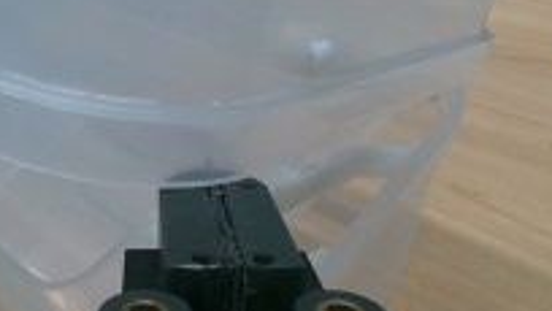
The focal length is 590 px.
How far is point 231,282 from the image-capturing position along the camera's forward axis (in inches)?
3.27

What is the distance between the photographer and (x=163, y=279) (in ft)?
0.27

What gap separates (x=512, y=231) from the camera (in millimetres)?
306

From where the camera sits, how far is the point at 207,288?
3.25 inches

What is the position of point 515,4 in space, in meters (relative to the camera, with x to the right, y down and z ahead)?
(0.161, -0.104, 0.451)

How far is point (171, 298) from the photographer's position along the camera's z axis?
76mm

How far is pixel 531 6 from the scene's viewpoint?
44.6 centimetres

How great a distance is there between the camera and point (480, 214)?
0.31 meters

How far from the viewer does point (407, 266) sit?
0.29 metres

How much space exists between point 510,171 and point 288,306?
0.907 feet

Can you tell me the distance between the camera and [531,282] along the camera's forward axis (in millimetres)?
284

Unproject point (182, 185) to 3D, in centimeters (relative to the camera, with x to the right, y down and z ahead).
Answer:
(-2.1, 0.7, 12.7)

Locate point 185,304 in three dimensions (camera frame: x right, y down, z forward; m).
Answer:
(-0.012, 0.019, 0.075)
